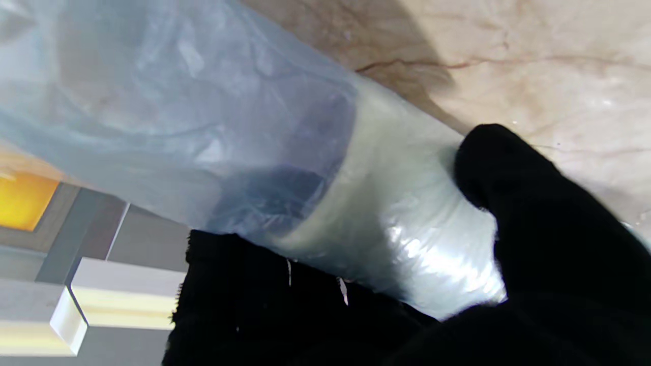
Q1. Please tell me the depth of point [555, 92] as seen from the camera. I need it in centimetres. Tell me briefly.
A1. From the lens, point [555, 92] is about 10.3 cm away.

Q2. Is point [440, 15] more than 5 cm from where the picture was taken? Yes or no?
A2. Yes

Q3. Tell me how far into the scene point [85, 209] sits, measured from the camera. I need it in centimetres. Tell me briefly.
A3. The range from the camera to point [85, 209] is 34.5 cm.

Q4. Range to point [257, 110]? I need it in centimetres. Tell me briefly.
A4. The distance from the camera to point [257, 110] is 8.4 cm.

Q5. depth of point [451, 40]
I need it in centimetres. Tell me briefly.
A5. Point [451, 40] lies at roughly 9.0 cm from the camera.

